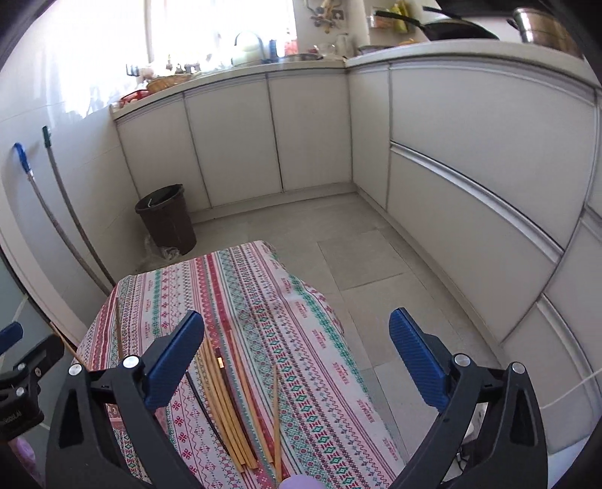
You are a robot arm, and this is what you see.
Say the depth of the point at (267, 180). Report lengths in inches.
roughly 46.4 inches

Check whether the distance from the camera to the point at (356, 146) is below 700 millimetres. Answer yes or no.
no

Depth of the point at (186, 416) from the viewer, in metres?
roughly 0.252 metres

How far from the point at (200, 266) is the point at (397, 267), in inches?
roughly 26.8 inches

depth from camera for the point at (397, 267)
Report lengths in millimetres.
roughly 820 millimetres

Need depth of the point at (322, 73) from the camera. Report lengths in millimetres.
roughly 881 millimetres

